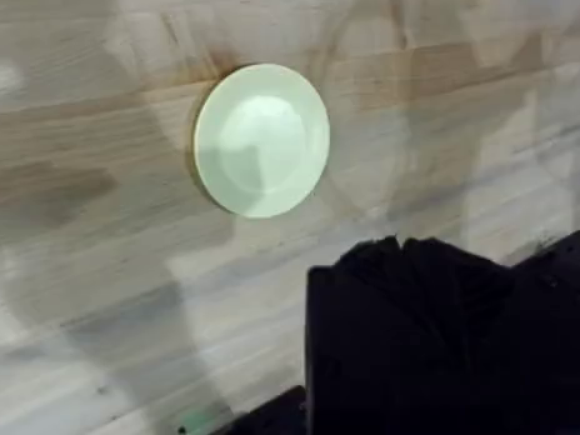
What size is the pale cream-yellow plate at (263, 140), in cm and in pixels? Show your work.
Real size ≈ 11.7 cm
Edge pixels: (246, 218), (272, 63)
Size in pixels = √((272 − 246)² + (218 − 63)²) = 157 px
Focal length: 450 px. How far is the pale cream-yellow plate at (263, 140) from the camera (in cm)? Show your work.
Distance from the camera = focal length × real size ÷ size in pixels = 450 × 11.7 ÷ 157 = 33.5 cm
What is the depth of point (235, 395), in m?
0.398
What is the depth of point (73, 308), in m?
0.304
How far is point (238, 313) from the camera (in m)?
0.378
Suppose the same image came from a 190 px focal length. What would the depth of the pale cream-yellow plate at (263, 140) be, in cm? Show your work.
Distance from the camera = focal length × real size ÷ size in pixels = 190 × 11.7 ÷ 157 = 14.2 cm
